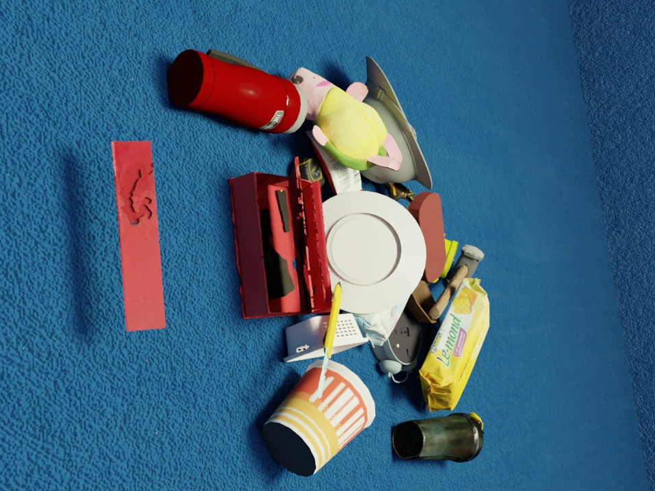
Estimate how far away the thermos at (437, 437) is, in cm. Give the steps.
Edges: (391, 437), (483, 437)
Real size across the line of sight ~ 17.5 cm
Size in pixels = 483 - 391 = 92 px
Focal length ~ 630 px
Depth = focal length * real size / size in pixels = 630 * 17.5 / 92 = 119.8 cm
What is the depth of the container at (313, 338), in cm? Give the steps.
Edges: (283, 359), (368, 340)
Real size across the line of sight ~ 13.3 cm
Size in pixels = sqrt((368 - 283)**2 + (359 - 340)**2) = 87 px
Depth = focal length * real size / size in pixels = 630 * 13.3 / 87 = 96.3 cm
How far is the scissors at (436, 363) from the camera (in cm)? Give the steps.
Edges: (440, 326), (445, 409)
Real size across the line of sight ~ 17.5 cm
Size in pixels = sqrt((445 - 440)**2 + (409 - 326)**2) = 83 px
Depth = focal length * real size / size in pixels = 630 * 17.5 / 83 = 132.8 cm
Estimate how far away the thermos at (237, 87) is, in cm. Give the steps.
Edges: (168, 73), (305, 114)
Real size across the line of sight ~ 20.6 cm
Size in pixels = sqrt((305 - 168)**2 + (114 - 73)**2) = 143 px
Depth = focal length * real size / size in pixels = 630 * 20.6 / 143 = 90.8 cm
